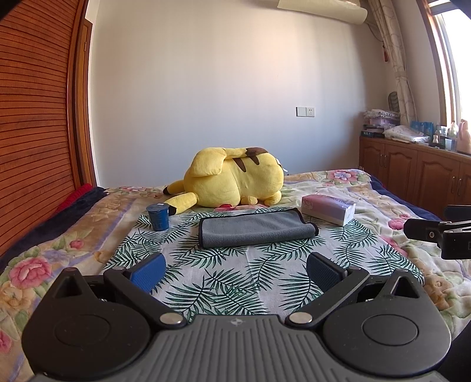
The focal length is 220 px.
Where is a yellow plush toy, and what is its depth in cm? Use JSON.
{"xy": [234, 177], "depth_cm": 79.2}
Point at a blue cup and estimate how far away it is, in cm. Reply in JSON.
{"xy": [157, 211], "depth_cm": 56.0}
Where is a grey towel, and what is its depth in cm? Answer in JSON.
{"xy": [278, 226], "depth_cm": 56.2}
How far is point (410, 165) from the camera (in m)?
1.17
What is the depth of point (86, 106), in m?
1.42
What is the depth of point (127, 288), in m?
0.07
